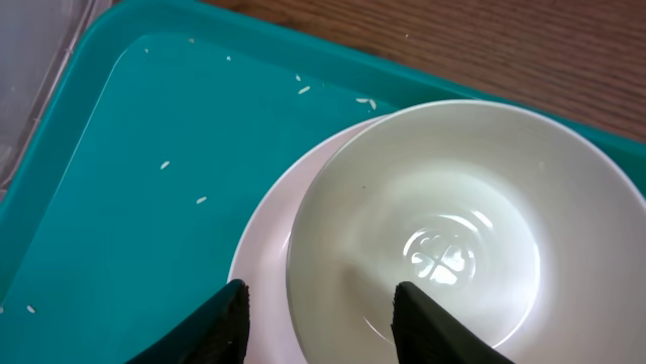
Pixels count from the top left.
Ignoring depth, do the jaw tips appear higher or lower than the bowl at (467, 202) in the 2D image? Lower.
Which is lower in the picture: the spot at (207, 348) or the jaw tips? The spot at (207, 348).
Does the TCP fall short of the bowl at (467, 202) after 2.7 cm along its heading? Yes.
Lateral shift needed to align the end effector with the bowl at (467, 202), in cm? 6 right
